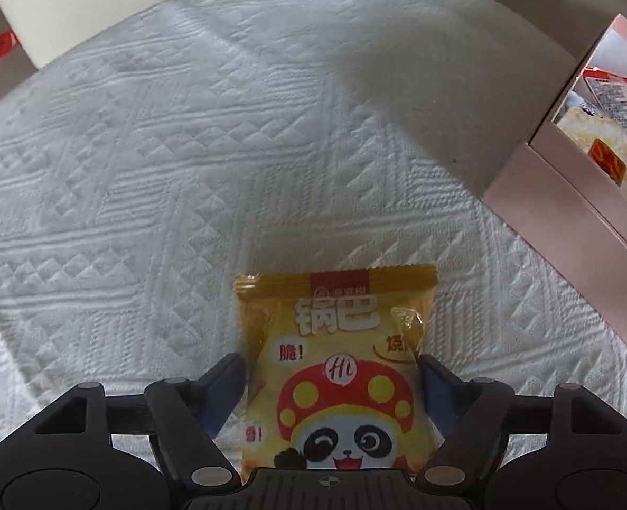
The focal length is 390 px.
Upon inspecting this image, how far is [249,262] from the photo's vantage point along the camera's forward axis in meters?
0.176

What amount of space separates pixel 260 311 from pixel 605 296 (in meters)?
0.167

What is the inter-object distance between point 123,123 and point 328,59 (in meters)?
0.127

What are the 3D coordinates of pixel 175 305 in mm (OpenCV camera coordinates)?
(-61, 22, 167)

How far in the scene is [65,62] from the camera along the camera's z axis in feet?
0.720

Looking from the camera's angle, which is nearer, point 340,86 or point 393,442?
point 393,442

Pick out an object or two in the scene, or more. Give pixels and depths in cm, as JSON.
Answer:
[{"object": "white cloth", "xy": [115, 182], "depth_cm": 18.8}, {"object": "yellow panda snack packet", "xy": [337, 382], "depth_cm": 11.8}]

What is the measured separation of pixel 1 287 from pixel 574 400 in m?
0.247

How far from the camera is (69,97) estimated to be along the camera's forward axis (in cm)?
20.9

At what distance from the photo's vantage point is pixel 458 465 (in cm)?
6.2

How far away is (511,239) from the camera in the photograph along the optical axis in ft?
0.609

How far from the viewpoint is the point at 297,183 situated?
0.191 m

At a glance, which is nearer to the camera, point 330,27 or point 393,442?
point 393,442

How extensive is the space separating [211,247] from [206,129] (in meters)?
0.069

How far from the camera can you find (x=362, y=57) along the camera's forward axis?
22.4 centimetres

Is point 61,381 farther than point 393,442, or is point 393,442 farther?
point 61,381

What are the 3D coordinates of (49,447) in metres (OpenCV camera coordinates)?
(-0.053, 0.037, 0.059)

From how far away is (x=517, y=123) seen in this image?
0.700 feet
